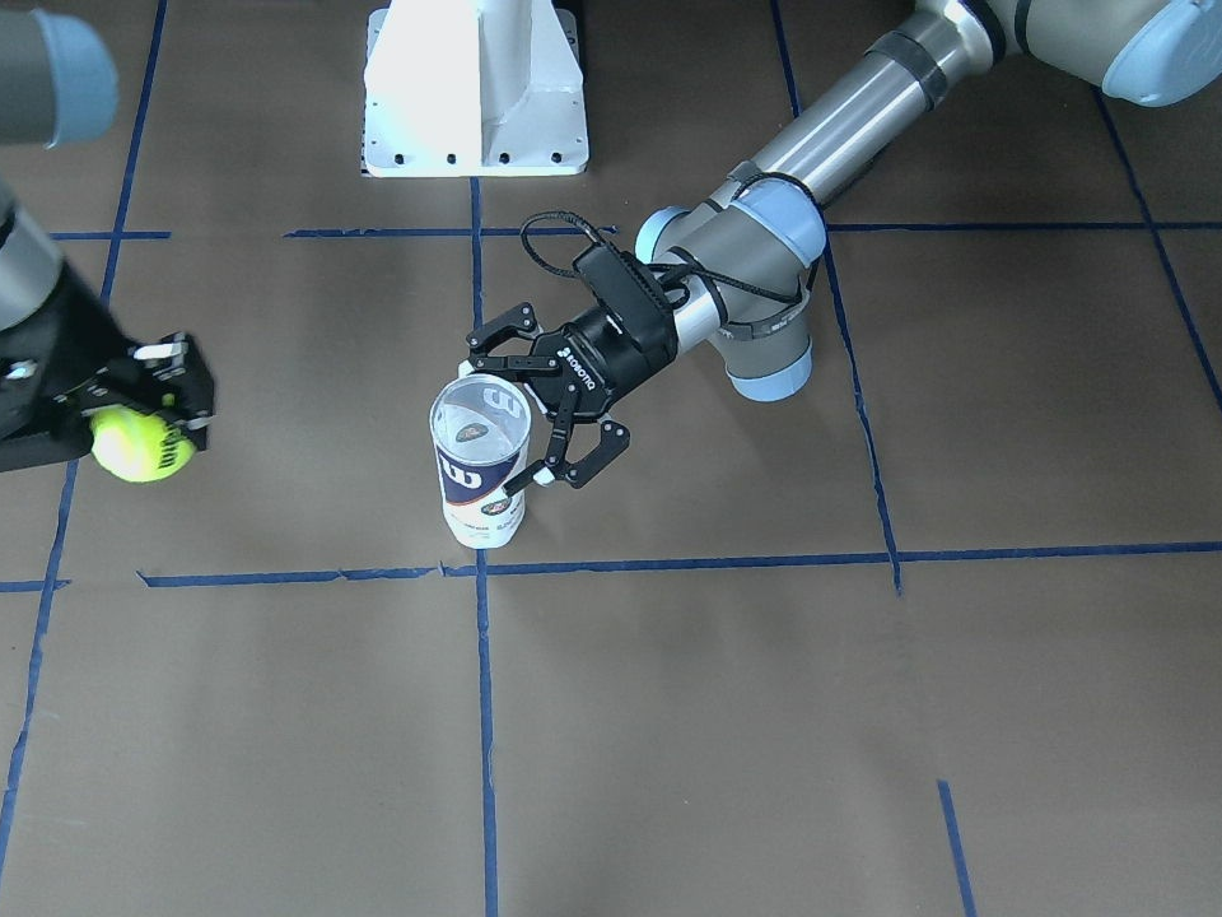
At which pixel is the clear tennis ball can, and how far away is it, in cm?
(481, 423), 74.7 cm
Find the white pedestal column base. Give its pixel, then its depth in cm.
(453, 88), 99.8 cm
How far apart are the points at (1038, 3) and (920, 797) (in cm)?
68.0
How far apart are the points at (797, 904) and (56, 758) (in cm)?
63.7
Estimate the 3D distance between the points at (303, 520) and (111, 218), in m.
0.435
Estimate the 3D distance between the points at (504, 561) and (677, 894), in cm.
32.2
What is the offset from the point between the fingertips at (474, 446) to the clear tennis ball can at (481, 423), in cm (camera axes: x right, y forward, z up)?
0.2, 5.6, 2.1
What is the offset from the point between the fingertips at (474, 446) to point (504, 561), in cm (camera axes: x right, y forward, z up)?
1.8, 14.8, -10.6
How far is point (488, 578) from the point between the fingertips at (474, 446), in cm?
18.7
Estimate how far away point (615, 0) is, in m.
1.151
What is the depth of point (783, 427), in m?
0.914
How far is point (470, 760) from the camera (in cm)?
76.4
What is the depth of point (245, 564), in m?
0.829
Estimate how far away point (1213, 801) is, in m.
0.779
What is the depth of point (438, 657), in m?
0.803
